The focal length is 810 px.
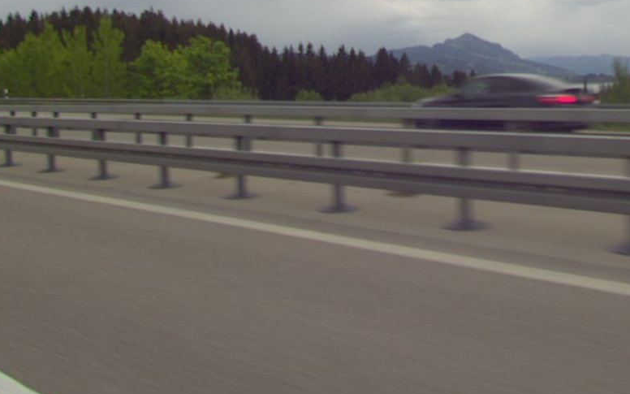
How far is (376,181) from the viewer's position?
9.00 metres

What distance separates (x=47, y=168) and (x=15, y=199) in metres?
4.57

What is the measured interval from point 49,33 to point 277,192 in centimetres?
5886

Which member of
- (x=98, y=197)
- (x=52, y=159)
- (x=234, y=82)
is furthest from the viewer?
(x=234, y=82)

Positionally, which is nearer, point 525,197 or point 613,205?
point 613,205

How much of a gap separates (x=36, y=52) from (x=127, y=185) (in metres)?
54.9

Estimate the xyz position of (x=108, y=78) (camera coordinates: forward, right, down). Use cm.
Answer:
(6197, -1507, -867)

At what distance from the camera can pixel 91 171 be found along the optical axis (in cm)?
1555

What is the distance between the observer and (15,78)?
67239 millimetres

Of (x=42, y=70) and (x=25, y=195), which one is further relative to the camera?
(x=42, y=70)

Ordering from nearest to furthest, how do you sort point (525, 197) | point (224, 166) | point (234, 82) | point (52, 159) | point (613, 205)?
point (613, 205)
point (525, 197)
point (224, 166)
point (52, 159)
point (234, 82)

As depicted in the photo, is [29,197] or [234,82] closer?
[29,197]

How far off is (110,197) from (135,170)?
345 centimetres

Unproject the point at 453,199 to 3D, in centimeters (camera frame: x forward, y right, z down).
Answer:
(1001, 173, 4)

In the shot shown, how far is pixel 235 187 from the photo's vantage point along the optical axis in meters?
12.2

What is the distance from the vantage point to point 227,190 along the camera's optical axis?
12.0 m

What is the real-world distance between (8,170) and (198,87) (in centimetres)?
3923

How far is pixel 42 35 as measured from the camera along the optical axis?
2578 inches

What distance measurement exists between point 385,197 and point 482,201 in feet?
4.56

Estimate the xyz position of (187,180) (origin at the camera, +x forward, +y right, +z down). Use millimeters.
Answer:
(13323, -1973, -278)

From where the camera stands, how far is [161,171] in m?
13.0

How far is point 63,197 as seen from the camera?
39.4 feet

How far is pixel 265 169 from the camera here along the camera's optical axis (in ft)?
34.6
